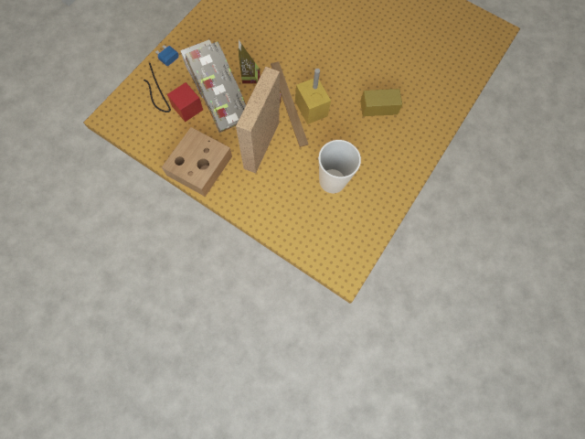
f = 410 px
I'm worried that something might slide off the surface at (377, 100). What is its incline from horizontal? ~1°
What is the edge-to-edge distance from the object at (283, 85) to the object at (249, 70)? ~3cm
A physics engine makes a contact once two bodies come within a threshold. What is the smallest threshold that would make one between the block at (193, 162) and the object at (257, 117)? ~4cm
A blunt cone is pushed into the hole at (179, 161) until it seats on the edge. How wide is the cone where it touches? ~2cm
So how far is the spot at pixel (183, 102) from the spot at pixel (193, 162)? ~14cm
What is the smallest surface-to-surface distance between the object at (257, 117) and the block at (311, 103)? ~6cm
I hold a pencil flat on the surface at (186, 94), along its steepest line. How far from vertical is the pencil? ~90°
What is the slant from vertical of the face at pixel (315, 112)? ~1°
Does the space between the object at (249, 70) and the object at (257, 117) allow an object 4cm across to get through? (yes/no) yes
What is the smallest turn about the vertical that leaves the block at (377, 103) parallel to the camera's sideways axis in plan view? ~4°
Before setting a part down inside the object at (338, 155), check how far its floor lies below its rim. ~11cm
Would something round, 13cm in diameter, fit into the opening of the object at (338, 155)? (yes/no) no
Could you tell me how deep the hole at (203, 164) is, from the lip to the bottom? ~3cm
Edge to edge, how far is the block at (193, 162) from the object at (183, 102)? ~4cm
